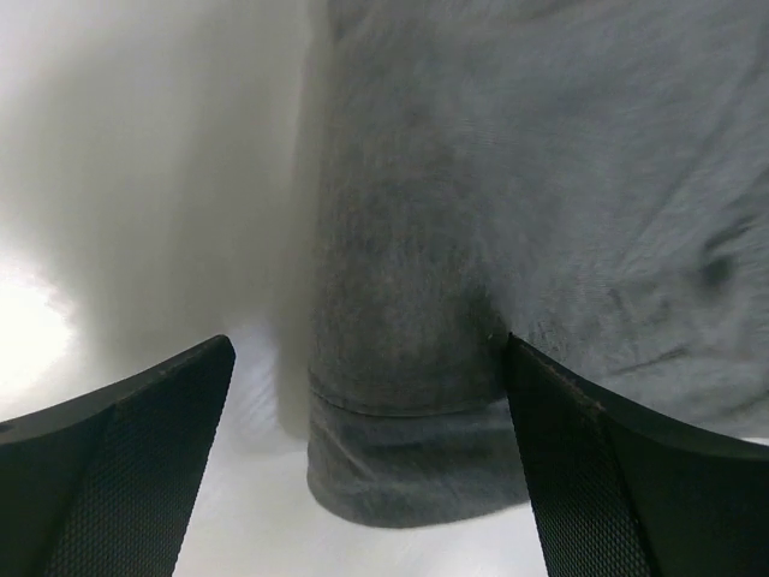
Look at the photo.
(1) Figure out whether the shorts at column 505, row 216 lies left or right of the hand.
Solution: Right.
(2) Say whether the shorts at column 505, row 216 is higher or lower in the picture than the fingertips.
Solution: Higher.
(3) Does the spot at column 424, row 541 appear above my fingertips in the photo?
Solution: No.
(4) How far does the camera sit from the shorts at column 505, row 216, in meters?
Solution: Roughly 0.146 m.
